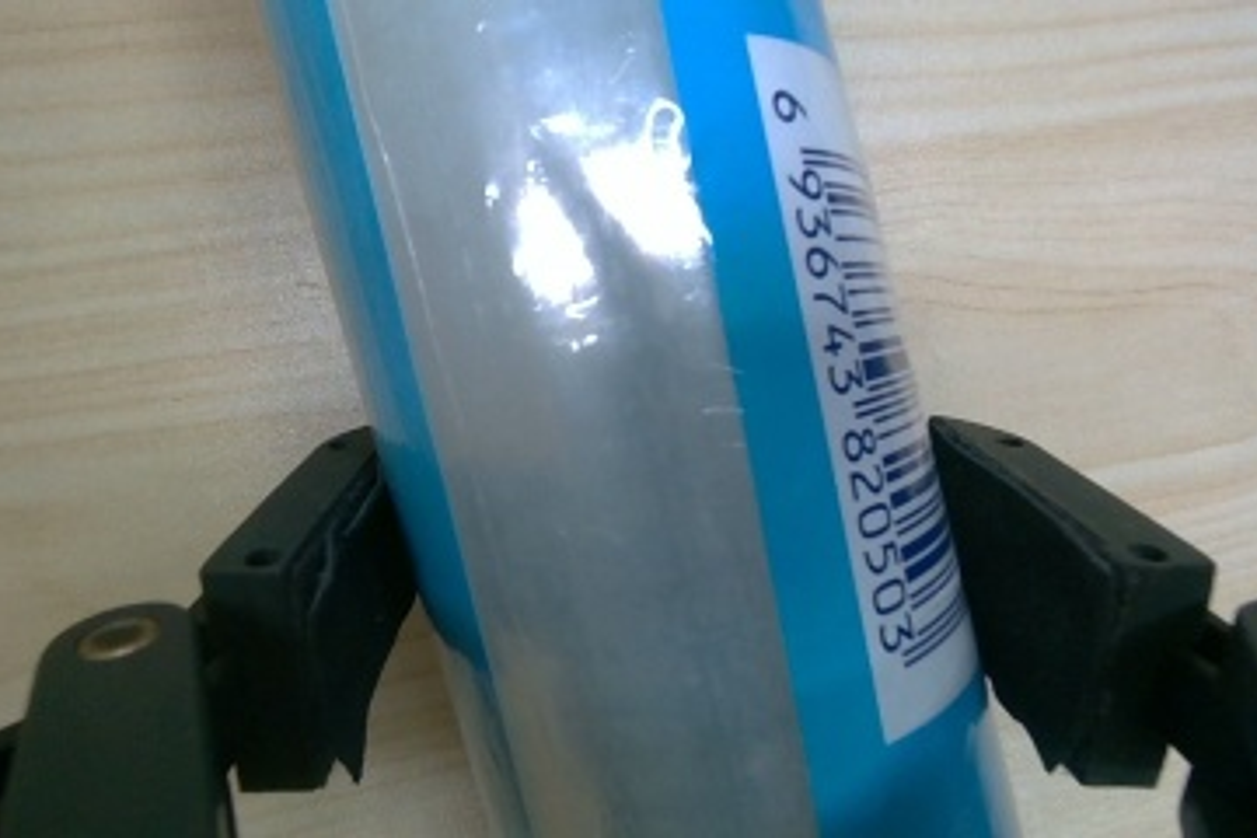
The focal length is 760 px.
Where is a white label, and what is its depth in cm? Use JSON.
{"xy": [906, 567], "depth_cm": 7.1}
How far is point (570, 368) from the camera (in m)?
0.07
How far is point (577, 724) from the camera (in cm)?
6.6
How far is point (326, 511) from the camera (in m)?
0.07
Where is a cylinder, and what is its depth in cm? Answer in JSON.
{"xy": [584, 172], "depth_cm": 6.6}
